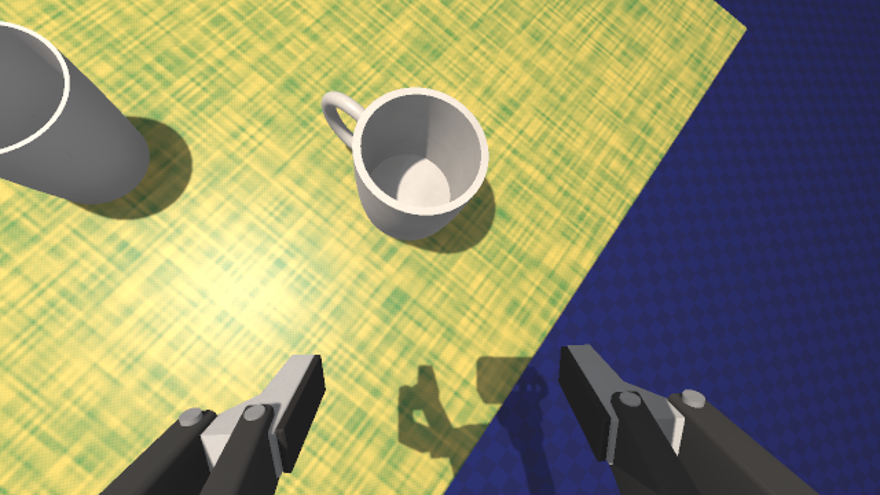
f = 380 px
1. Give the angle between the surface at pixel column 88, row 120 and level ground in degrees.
88
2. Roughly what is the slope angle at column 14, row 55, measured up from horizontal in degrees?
88
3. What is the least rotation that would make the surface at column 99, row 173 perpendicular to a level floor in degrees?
4
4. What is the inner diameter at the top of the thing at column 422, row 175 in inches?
3.0
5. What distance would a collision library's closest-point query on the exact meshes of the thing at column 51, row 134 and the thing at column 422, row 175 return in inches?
5.0
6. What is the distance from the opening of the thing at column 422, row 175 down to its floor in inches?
3.1
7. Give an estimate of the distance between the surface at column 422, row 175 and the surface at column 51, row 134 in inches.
8.8
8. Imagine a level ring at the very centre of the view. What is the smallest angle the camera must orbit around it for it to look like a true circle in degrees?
16
